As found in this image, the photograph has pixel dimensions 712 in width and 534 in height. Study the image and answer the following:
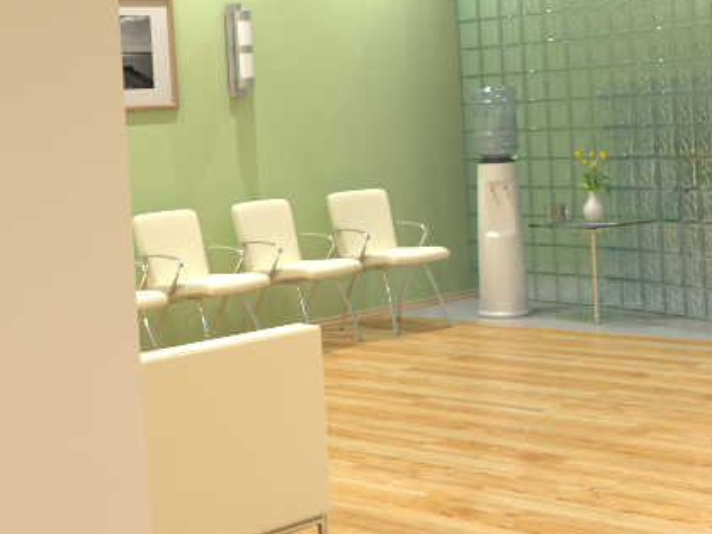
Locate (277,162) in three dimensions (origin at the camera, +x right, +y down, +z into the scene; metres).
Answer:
(-0.50, -0.67, 9.67)

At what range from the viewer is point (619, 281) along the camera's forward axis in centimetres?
1004

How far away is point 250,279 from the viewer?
8.57 meters

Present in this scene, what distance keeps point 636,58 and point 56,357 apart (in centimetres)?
676

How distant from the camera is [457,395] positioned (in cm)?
743

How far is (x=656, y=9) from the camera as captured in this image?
31.0 feet

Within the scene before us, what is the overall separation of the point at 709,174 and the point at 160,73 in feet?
11.0

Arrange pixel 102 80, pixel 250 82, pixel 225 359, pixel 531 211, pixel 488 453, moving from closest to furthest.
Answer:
1. pixel 102 80
2. pixel 225 359
3. pixel 488 453
4. pixel 250 82
5. pixel 531 211

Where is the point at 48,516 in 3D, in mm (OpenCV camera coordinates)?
(-732, 590, 3596)

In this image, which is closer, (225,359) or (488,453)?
(225,359)

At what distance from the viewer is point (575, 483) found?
565 centimetres

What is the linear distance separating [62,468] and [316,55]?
656 cm

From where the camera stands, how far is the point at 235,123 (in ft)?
30.8

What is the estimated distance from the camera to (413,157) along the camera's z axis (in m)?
10.6

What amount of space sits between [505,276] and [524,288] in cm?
16

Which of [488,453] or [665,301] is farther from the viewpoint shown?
[665,301]

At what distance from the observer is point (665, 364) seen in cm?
797

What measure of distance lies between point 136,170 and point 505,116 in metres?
2.51

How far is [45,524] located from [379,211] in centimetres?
655

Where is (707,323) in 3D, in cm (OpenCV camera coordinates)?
(212, 34, 925)

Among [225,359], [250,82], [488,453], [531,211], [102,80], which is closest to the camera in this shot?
[102,80]

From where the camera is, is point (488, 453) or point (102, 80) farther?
point (488, 453)

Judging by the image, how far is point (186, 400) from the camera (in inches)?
175
